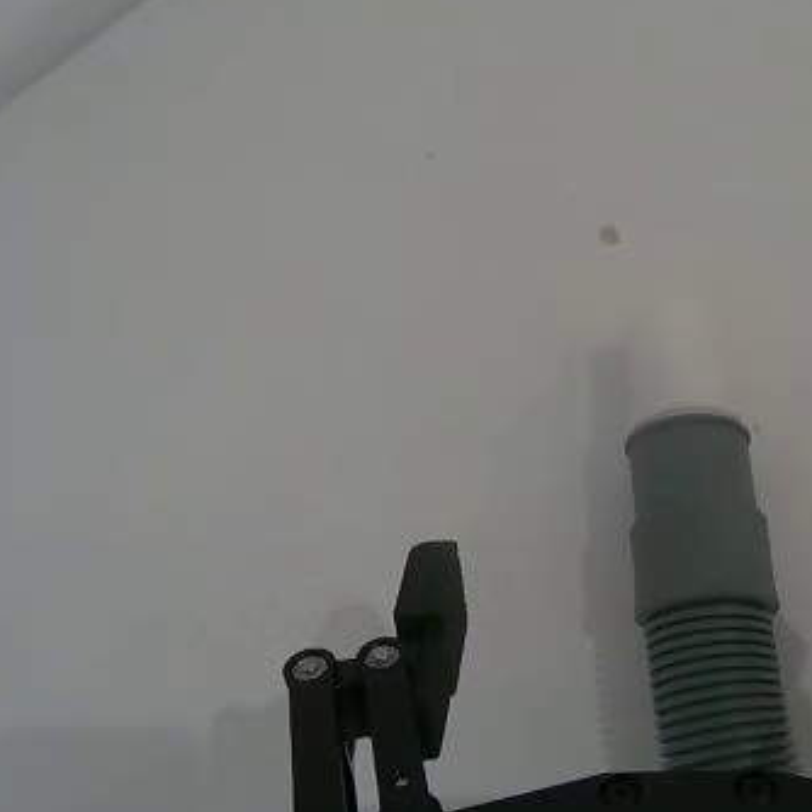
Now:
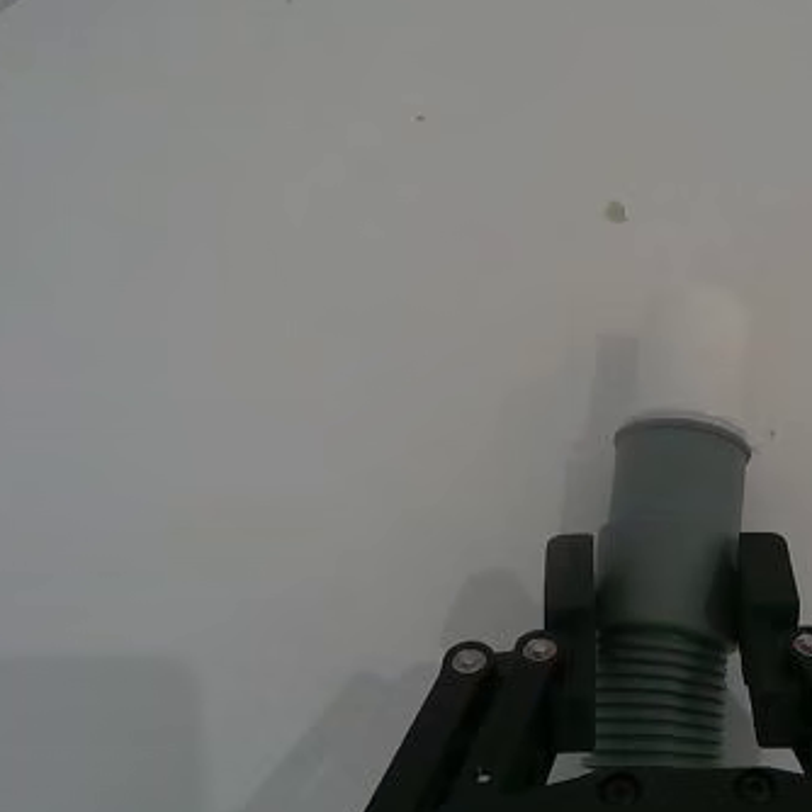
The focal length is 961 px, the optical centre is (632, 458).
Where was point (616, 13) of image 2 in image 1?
[605, 56]
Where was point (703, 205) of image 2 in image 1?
[689, 227]
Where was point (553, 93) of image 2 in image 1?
[548, 130]
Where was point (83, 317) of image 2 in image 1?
[122, 347]
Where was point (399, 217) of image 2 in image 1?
[410, 247]
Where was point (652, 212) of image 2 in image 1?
[642, 235]
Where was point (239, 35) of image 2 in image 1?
[259, 87]
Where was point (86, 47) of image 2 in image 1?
[119, 103]
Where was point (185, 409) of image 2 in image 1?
[218, 427]
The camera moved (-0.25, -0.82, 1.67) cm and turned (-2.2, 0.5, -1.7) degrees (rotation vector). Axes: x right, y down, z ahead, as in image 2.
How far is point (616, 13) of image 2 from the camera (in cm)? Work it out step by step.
Same point in image 1: (605, 56)
Lens distortion: small
Corrected for the turn = (605, 56) rotated by (2.2, -0.5, 1.7) degrees = (609, 11)
Disparity in x = 609 - 616 = -7 px, too small to triangulate
Estimated depth ~ 24.7 cm
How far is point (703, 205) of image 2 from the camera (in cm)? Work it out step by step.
Same point in image 1: (689, 227)
Lens distortion: small
Corrected for the turn = (689, 227) rotated by (2.2, -0.5, 1.7) degrees = (689, 189)
Disparity in y = 189 - 205 = -16 px
Pixels from centre = 189 - 458 = -269 px
Depth = (focal length * move down - pixels from centre * move ahead) / disparity = (961 * (-0.82) - (-269) * 1.67) / (-16) = (-788.02 - (-449.23)) / (-16) = -338.79 / (-16) = 21.2 cm
